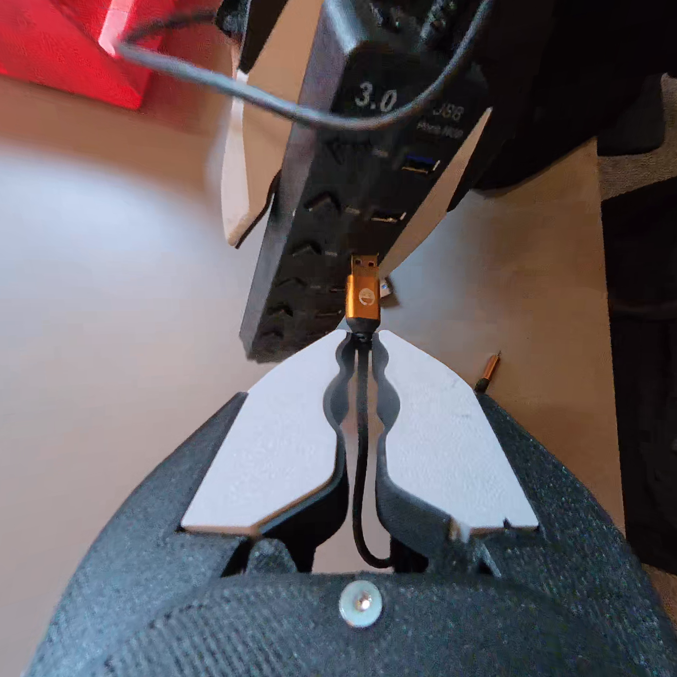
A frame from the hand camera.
Under 10 inches from the camera, the point at (252,352)? (Y/N) Answer: Y.
What depth does the camera see the point at (673,601) at? Reply in plain English. Answer: Estimated at 33.5 inches.
is the camera less than 7 inches away from the point at (534,235)
(Y/N) Answer: N.
Identify whichever of the point at (565,349) and the point at (343,513) lies farther from the camera. Reply in plain English. Answer: It would be the point at (565,349).
